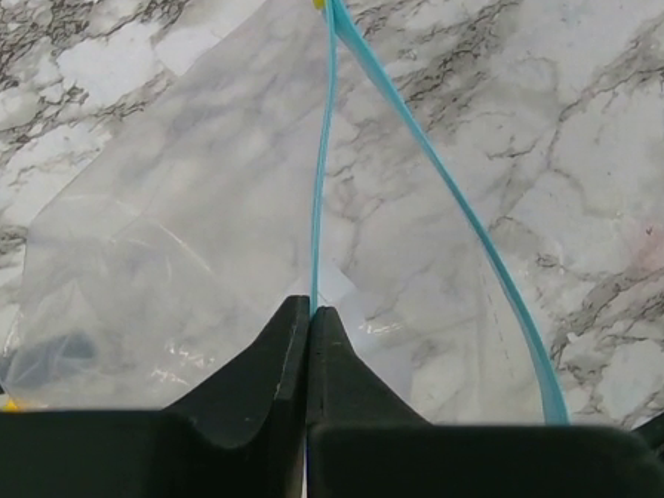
the zipper @ (460, 196) distance from lens (cm) ... 36
the zip-top bag @ (181, 211) z-depth (cm) ... 35
farthest of point (283, 341) and point (421, 323) ... point (421, 323)
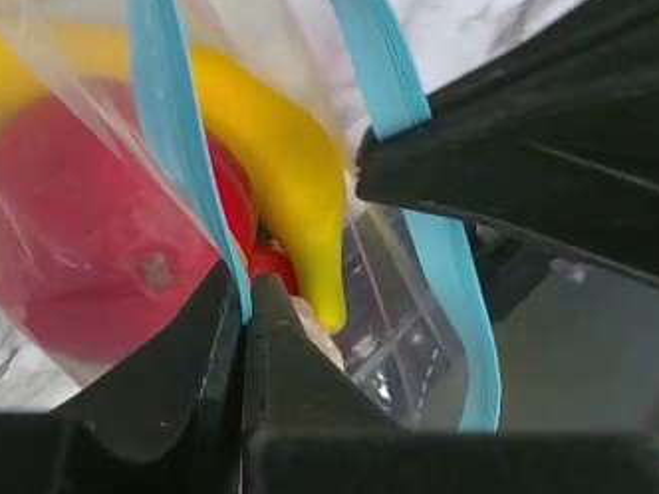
point (14, 193) distance from lens (cm) ... 19
point (530, 40) z-depth (cm) ... 16
farthest of point (114, 163) and point (550, 425) ... point (550, 425)
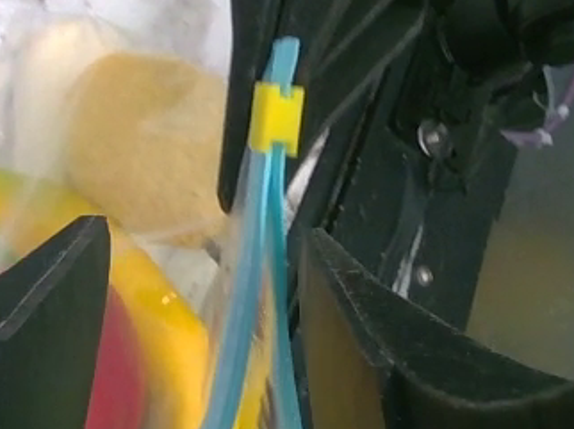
the yellow slider @ (270, 120) distance from lens (cm) ... 15
the yellow banana @ (143, 301) z-depth (cm) ... 25
farthest of point (264, 264) and point (455, 360) ... point (264, 264)
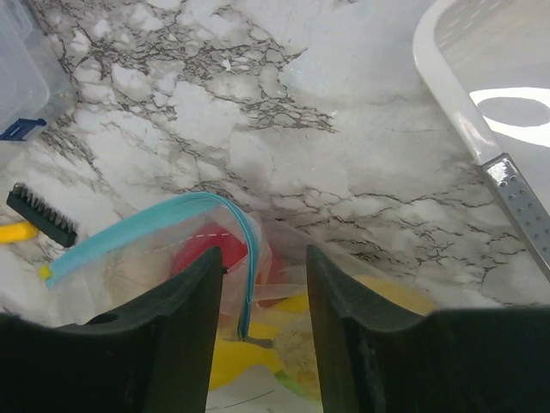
the white basket @ (450, 90) distance from lens (cm) ... 13
point (473, 132) z-depth (cm) ... 14
farthest of point (482, 18) and point (270, 26) ... point (270, 26)
